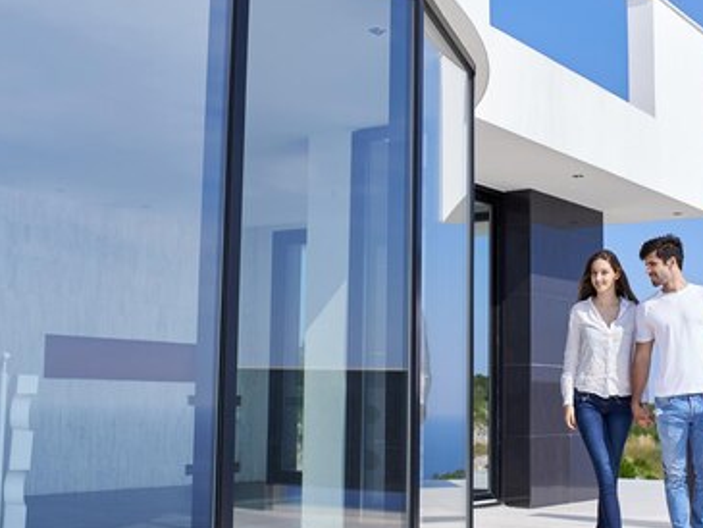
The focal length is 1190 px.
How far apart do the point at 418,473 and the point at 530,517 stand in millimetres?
4834

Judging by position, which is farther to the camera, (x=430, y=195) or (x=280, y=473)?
(x=430, y=195)

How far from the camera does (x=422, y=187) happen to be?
492 cm

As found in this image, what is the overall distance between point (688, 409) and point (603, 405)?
44 cm

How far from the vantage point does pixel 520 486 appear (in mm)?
10267

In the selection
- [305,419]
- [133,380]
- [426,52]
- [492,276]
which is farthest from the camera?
[492,276]

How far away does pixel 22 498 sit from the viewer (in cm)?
310

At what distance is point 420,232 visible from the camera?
15.9ft

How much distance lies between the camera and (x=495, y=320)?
35.0 feet

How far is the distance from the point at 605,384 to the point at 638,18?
611 cm

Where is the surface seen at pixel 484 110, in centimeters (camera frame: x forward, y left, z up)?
(795, -89, 103)

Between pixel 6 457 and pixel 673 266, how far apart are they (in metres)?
3.86

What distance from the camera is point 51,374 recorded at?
317cm

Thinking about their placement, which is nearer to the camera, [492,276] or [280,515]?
[280,515]

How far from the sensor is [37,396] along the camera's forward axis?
313 centimetres

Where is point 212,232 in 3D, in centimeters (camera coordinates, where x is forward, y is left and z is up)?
(365, 42, 10)

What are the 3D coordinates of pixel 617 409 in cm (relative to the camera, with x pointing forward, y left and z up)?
(606, -137, -75)

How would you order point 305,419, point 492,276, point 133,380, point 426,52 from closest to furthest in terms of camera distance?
point 133,380 < point 305,419 < point 426,52 < point 492,276

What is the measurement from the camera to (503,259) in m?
10.6

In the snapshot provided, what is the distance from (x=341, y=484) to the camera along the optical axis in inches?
167

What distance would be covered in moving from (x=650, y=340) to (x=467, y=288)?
3.39 ft

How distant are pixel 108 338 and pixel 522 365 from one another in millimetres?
7491

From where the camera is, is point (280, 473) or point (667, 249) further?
point (667, 249)
